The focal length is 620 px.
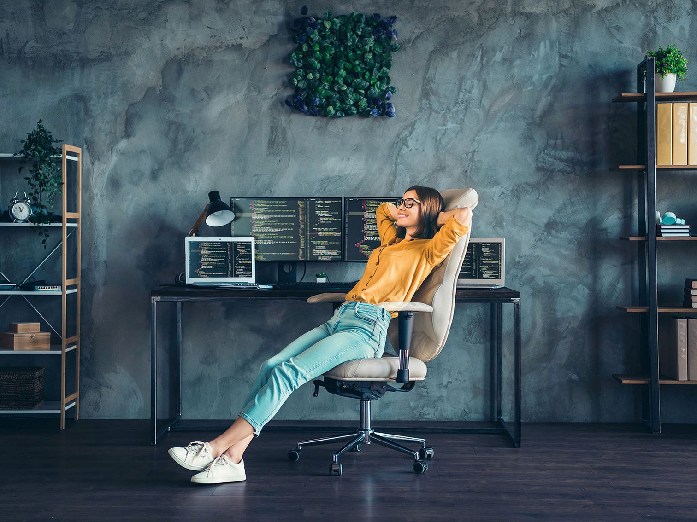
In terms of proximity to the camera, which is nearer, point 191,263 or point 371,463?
point 371,463

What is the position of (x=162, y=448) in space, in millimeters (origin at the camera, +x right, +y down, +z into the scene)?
(-954, 960, 3169)

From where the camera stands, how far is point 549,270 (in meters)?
3.77

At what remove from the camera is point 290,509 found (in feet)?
7.79

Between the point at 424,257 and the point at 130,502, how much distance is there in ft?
5.24

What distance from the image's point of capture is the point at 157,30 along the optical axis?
3749mm

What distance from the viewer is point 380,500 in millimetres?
2489

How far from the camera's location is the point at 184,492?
2538 millimetres

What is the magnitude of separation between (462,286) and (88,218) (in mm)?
2270

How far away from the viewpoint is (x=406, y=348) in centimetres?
270

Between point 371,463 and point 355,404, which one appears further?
point 355,404

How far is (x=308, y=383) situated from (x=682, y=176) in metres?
2.57

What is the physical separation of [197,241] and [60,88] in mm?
1335

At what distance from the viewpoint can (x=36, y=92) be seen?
3.76 m

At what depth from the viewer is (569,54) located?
3754 mm

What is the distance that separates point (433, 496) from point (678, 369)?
5.94ft

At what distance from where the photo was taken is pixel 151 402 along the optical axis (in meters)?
3.25

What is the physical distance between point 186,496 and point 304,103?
91.1 inches

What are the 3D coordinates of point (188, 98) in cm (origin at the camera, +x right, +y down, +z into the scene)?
(-97, -99, 376)

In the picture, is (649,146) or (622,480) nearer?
(622,480)

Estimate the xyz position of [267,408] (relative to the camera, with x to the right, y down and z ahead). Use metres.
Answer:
(-0.34, 0.62, 2.61)
